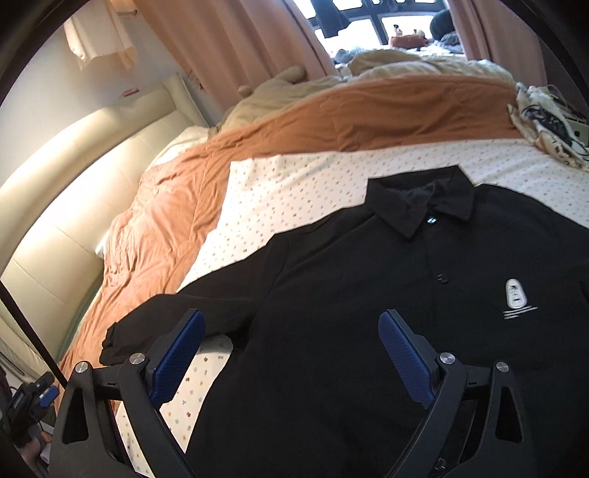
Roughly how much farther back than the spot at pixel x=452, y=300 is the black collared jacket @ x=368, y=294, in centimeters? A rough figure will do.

Something like 5 cm.

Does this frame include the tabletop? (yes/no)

no

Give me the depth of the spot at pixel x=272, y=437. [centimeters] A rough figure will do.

About 17 cm from the camera.

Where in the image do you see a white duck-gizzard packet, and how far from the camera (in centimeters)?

The camera can't see the white duck-gizzard packet from here.

